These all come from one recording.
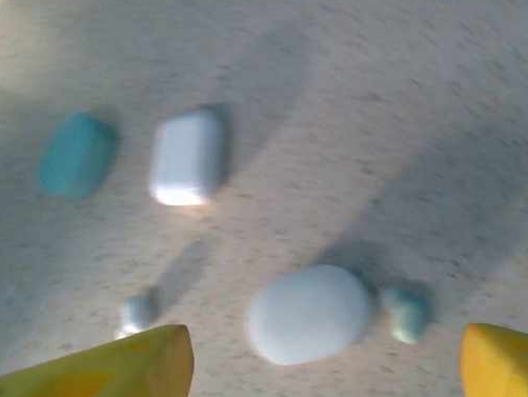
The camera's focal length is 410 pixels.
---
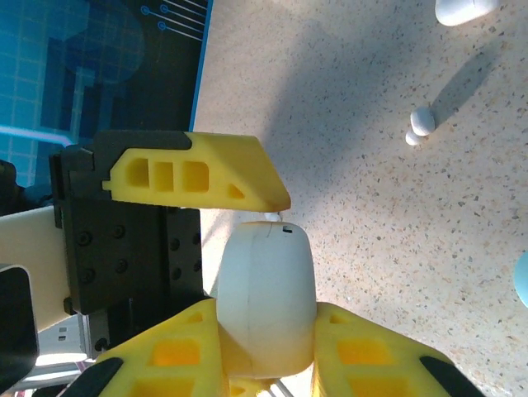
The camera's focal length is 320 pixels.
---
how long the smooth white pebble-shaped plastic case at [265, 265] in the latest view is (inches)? Roughly 1.6 inches.
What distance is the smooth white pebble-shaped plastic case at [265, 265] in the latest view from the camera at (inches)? Roughly 3.2 inches from the viewpoint.
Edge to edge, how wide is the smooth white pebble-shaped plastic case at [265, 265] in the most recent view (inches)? That'd be about 1.0 inches.
